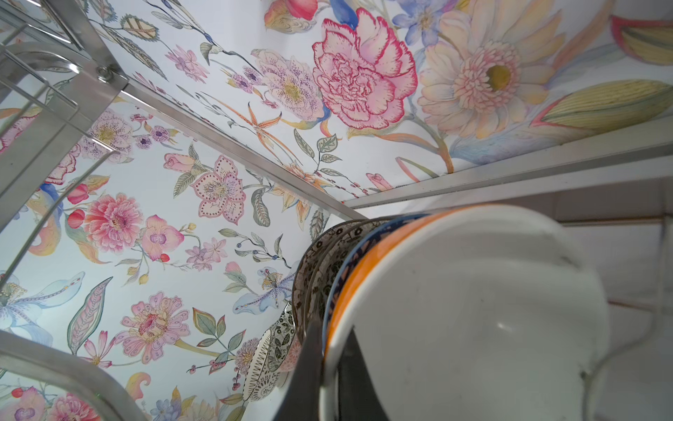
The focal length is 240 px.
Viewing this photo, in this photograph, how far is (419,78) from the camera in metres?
0.237

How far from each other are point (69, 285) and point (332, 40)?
735 mm

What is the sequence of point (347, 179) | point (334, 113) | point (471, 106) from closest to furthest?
point (471, 106) < point (334, 113) < point (347, 179)

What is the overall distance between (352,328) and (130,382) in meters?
0.756

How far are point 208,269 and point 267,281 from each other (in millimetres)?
159

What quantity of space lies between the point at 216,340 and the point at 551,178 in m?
0.732

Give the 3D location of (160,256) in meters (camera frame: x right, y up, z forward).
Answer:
(-0.423, -0.129, 0.593)

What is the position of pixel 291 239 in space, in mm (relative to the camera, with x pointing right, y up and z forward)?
(-112, -105, 703)

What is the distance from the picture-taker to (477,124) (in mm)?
246

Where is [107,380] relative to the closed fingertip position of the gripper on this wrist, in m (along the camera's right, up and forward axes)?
(-0.169, -0.076, 0.084)

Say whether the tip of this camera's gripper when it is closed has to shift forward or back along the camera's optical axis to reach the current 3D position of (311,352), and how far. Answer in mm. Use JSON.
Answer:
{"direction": "back", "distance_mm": 20}

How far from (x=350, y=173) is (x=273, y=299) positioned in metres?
0.414

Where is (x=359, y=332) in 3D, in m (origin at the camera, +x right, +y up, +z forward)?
(0.014, -0.056, 0.109)

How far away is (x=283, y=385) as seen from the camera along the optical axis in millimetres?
441

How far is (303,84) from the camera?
1.079 ft

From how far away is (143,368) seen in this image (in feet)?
1.841

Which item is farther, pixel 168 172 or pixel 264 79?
pixel 168 172

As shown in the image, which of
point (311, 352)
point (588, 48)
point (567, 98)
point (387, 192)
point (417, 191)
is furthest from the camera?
point (387, 192)

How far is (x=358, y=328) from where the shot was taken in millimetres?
108

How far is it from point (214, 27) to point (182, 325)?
621 mm

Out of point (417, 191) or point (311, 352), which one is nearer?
point (311, 352)

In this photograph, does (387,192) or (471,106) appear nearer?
(471,106)

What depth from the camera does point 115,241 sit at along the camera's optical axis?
56.6 centimetres

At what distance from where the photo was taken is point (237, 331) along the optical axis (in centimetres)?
63.4

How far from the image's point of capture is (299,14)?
241 mm

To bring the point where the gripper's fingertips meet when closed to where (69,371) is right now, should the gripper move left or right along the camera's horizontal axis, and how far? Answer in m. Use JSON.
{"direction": "left", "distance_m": 0.184}

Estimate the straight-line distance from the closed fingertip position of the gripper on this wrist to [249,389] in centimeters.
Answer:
48.3
